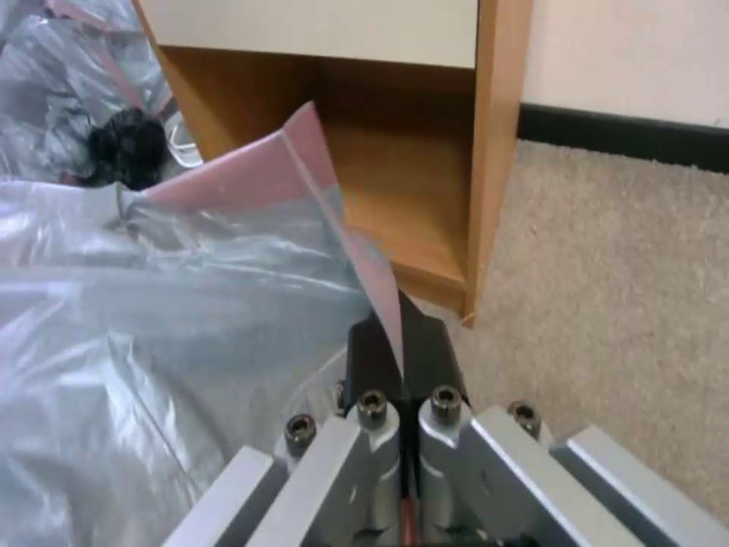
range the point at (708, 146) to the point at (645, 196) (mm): 114
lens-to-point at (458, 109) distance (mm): 633
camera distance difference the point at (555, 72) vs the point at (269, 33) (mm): 233
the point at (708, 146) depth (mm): 569
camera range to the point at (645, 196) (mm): 573
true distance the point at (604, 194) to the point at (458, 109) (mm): 257
